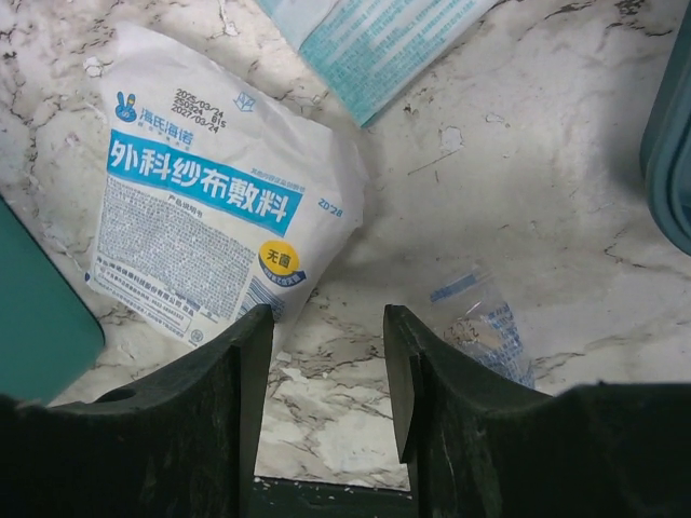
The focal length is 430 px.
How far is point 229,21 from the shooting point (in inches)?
5.14

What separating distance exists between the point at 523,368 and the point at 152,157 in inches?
5.62

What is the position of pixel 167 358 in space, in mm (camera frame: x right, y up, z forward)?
(-91, -50, 214)

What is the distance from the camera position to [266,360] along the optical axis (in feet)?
0.454

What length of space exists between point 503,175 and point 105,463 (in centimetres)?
12.0

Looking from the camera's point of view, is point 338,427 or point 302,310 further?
point 338,427

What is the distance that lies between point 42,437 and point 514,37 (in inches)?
5.01

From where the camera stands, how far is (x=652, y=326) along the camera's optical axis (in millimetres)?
135

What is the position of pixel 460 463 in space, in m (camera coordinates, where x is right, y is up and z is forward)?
(0.017, -0.030, 0.063)

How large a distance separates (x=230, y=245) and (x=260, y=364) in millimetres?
47

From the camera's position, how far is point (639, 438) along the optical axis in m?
0.032

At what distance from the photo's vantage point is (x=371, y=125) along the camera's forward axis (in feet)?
0.434

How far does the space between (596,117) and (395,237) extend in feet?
0.224

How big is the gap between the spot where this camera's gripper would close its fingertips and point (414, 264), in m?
0.035

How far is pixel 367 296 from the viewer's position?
162 mm

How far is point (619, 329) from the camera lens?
0.139 metres

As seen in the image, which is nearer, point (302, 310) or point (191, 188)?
point (191, 188)

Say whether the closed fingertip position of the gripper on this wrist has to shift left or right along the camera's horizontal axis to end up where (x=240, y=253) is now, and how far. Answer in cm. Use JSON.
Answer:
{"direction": "left", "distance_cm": 3.1}

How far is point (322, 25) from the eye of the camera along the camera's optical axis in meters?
0.120

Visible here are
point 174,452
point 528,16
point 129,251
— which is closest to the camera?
point 174,452

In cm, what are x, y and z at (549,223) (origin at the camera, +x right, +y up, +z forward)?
(6.2, 1.1, 13.0)

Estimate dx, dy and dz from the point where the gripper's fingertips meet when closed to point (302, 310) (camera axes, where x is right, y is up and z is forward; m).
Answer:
(-0.011, -0.002, 0.025)

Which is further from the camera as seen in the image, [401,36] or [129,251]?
[129,251]

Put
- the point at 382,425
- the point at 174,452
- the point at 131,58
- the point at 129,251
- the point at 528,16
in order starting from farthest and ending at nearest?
the point at 382,425
the point at 129,251
the point at 131,58
the point at 528,16
the point at 174,452

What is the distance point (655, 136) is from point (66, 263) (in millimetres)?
238

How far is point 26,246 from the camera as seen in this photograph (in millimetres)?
197

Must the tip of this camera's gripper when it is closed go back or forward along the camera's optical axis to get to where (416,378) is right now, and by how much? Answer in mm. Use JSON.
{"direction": "back", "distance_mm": 57}
